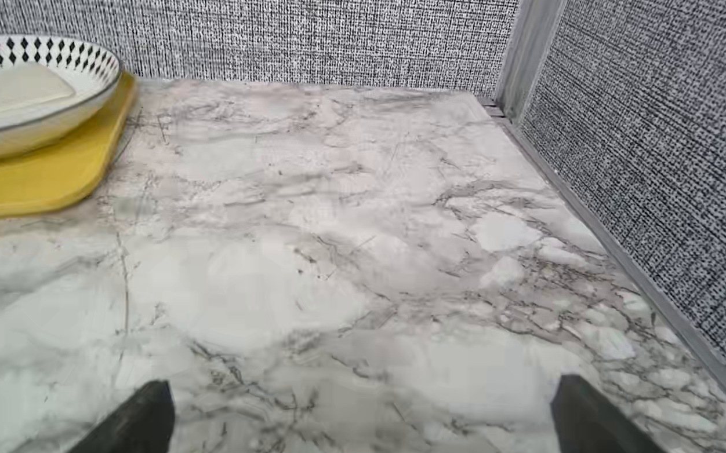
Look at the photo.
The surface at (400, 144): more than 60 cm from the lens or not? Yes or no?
No.
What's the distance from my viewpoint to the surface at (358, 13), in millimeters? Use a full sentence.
From the viewpoint of this photo, the surface at (358, 13) is 457 mm away.
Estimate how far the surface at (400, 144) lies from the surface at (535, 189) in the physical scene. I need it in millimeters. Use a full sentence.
Going straight from the surface at (535, 189) to the surface at (400, 144) covers 133 mm.
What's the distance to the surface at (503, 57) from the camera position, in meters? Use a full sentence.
In camera coordinates, the surface at (503, 57) has a depth of 0.512 m.
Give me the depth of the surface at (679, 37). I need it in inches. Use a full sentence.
The distance between the lens and the surface at (679, 37) is 12.2 in.
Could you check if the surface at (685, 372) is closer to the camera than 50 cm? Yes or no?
Yes.
